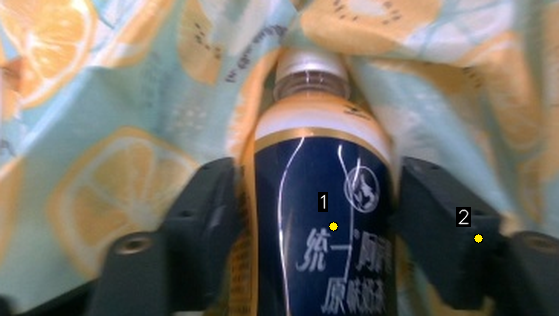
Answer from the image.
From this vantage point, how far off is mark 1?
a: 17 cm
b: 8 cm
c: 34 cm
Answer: b
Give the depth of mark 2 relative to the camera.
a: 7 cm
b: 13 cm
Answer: a
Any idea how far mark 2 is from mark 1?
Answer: 3 cm
